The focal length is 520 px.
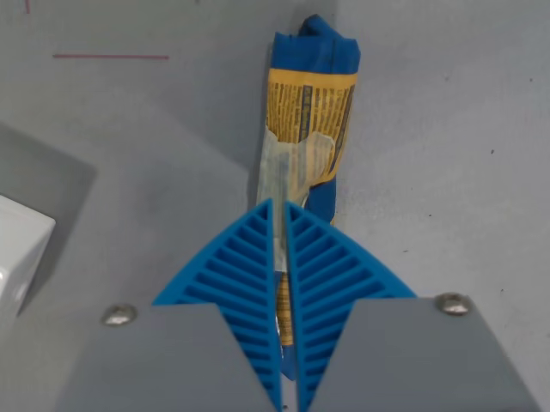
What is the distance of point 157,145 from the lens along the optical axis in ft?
0.73

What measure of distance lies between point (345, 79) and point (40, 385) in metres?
0.23

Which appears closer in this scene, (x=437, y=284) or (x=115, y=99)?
(x=115, y=99)

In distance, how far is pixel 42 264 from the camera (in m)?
0.25

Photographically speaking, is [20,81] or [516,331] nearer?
[20,81]

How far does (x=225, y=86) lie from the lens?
8.41 inches

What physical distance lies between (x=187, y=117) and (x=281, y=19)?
0.180 feet

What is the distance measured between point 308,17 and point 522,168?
11.5cm

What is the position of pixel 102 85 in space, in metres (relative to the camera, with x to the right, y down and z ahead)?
(-0.071, -0.051, 0.213)

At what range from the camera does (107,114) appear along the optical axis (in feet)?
0.71

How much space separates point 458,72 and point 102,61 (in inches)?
5.64

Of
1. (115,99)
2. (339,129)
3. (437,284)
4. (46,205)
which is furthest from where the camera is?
(437,284)

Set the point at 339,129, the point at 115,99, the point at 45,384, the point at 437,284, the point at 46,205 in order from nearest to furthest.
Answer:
1. the point at 339,129
2. the point at 115,99
3. the point at 46,205
4. the point at 437,284
5. the point at 45,384

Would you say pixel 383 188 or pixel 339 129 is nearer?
pixel 339 129

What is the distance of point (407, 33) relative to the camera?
206mm

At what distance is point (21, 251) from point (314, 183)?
0.395ft

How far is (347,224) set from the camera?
0.793 feet

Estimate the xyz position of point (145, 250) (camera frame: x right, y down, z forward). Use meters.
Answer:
(-0.062, 0.018, 0.246)

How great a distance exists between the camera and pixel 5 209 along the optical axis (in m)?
0.23

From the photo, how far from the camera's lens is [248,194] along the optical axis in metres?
0.23

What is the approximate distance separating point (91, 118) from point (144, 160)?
0.03 m

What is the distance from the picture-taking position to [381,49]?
0.21 m

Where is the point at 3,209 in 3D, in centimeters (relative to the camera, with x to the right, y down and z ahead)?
(-11.8, -0.1, 22.5)
